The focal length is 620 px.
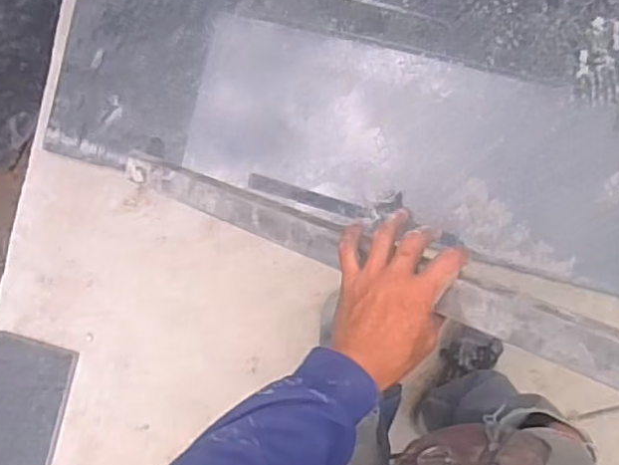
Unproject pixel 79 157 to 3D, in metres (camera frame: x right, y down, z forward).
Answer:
(-0.481, -0.158, 1.331)

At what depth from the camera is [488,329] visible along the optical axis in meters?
0.531

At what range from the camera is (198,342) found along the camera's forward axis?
4.468 feet

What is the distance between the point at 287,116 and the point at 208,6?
0.929 ft

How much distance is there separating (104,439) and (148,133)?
0.658m

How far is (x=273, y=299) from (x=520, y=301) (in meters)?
0.842

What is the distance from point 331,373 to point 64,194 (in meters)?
1.017

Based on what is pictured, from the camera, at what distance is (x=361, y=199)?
50.33 inches

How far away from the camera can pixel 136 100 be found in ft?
4.292

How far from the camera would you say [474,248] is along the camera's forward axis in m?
1.256

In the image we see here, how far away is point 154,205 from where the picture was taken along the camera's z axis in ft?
4.410

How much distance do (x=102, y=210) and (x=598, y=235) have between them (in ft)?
3.357

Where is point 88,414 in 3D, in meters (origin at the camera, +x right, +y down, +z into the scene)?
(-0.471, 0.387, 1.383)

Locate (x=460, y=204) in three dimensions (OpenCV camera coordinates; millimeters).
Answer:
(308, -57, 1251)

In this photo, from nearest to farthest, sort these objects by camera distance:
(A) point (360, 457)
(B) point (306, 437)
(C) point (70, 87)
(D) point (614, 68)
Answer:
(B) point (306, 437) < (A) point (360, 457) < (D) point (614, 68) < (C) point (70, 87)

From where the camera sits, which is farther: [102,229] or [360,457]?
[102,229]

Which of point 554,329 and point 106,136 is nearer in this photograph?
point 554,329

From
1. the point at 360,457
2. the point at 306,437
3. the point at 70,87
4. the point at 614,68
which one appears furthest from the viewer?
the point at 70,87

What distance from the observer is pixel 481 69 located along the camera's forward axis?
1.231 m

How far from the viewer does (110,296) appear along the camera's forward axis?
1.371 m

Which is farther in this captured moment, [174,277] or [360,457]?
[174,277]

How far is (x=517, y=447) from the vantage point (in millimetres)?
530

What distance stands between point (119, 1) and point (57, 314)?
67.6 cm
